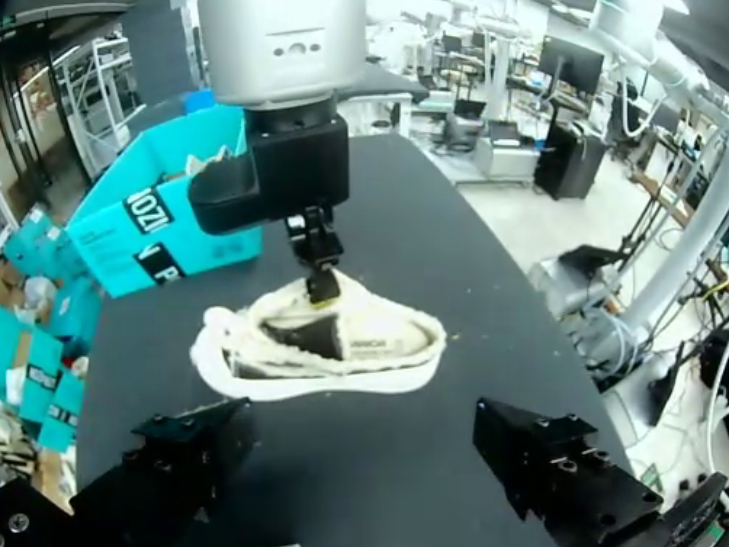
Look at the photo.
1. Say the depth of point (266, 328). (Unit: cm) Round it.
27 cm.
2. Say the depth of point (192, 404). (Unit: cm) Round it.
29 cm.
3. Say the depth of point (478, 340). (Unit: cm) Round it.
34 cm.
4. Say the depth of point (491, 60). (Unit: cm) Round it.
165 cm.
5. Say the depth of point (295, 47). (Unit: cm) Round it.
12 cm.
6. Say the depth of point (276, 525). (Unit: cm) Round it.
20 cm.
